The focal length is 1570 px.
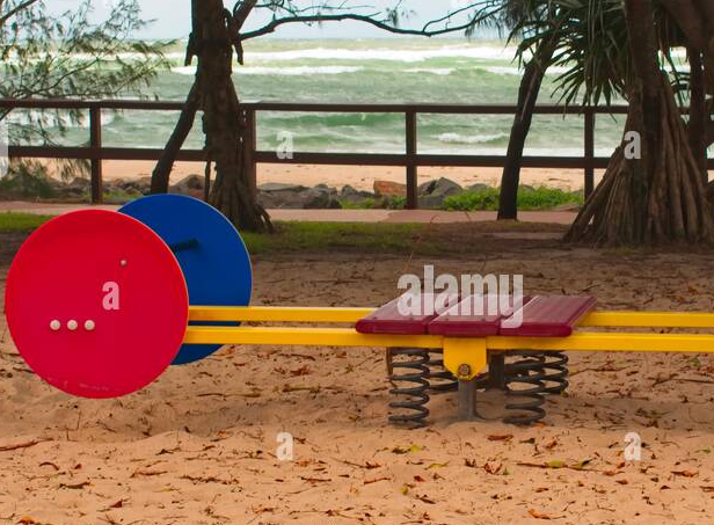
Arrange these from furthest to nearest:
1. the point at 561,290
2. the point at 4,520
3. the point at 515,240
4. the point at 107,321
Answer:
the point at 515,240 → the point at 561,290 → the point at 107,321 → the point at 4,520

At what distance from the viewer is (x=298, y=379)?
7.20 m

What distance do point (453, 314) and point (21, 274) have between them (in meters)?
1.70

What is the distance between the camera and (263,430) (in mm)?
6174

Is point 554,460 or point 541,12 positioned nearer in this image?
point 554,460

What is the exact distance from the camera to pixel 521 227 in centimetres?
1333

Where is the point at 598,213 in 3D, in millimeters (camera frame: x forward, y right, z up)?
(11455, 1772, 359)

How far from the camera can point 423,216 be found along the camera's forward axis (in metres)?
15.1

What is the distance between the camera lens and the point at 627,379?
700 cm

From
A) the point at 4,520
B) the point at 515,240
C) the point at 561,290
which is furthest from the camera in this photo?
the point at 515,240

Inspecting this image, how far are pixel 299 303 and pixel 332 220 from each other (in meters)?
6.14

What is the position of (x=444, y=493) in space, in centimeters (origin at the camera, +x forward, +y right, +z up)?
(527, 30, -78)

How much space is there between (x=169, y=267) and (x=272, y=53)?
59.9 m

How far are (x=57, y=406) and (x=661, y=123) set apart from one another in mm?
5935

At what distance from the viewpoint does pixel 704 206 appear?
11484 millimetres

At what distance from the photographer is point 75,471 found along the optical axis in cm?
566

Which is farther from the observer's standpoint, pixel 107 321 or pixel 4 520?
pixel 107 321

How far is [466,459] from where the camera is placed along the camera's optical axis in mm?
5666

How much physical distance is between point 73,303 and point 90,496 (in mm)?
1155

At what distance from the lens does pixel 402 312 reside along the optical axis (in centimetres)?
621

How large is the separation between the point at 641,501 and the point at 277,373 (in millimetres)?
2590

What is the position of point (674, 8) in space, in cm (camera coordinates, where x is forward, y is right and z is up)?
(866, 175, 140)
